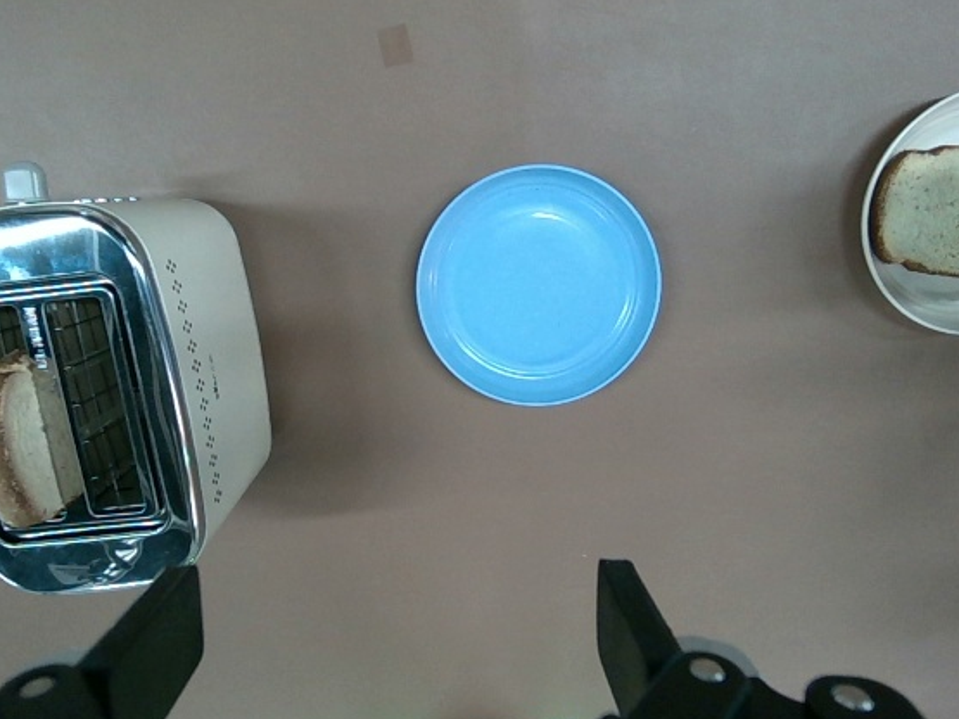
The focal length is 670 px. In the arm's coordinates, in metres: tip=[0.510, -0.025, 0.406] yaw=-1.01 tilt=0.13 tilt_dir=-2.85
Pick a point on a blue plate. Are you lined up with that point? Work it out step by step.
Blue plate: at (538, 267)
Where the gripper would land: (451, 292)
Offset right in the image ≈ 0.072 m
Offset up in the image ≈ 0.021 m
Image right, in the arm's axes = (cos(yaw), sin(yaw)) = (cos(-1.01), sin(-1.01)) = (0.532, -0.847)
Image up, in the arm's axes = (-sin(yaw), cos(yaw)) = (0.847, 0.532)
Move = offset right · image right + offset up · image up = 0.072 · (0.532, -0.847) + 0.021 · (0.847, 0.532) = (0.056, -0.050) m
Goal = tip + move = (0.510, -0.025) + (0.056, -0.050) = (0.566, -0.075) m
Distance to move = √(0.056² + (-0.050)²) = 0.075 m
Lined up (within 0.02 m)? 0.075 ≥ 0.02, so no
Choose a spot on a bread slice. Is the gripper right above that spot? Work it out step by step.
Bread slice: at (16, 417)
Where the gripper would land: (451, 292)
Offset right in the image ≈ -0.244 m
Offset up in the image ≈ -0.035 m
Image right, in the arm's axes = (cos(yaw), sin(yaw)) = (cos(-1.01), sin(-1.01)) = (0.532, -0.847)
Image up, in the arm's axes = (-sin(yaw), cos(yaw)) = (0.847, 0.532)
Move = offset right · image right + offset up · image up = -0.244 · (0.532, -0.847) + (-0.035) · (0.847, 0.532) = (-0.159, 0.188) m
Goal = tip + move = (0.510, -0.025) + (-0.159, 0.188) = (0.351, 0.163) m
Distance to move = √((-0.159)² + 0.188²) = 0.246 m
Lined up (within 0.02 m)? 0.246 ≥ 0.02, so no
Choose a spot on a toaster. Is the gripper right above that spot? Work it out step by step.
Toaster: at (120, 292)
Where the gripper would land: (451, 292)
Offset right in the image ≈ -0.190 m
Offset up in the image ≈ 0.032 m
Image right, in the arm's axes = (cos(yaw), sin(yaw)) = (cos(-1.01), sin(-1.01)) = (0.532, -0.847)
Image up, in the arm's axes = (-sin(yaw), cos(yaw)) = (0.847, 0.532)
Move = offset right · image right + offset up · image up = -0.190 · (0.532, -0.847) + 0.032 · (0.847, 0.532) = (-0.074, 0.178) m
Goal = tip + move = (0.510, -0.025) + (-0.074, 0.178) = (0.436, 0.153) m
Distance to move = √((-0.074)² + 0.178²) = 0.193 m
Lined up (within 0.02 m)? 0.193 ≥ 0.02, so no
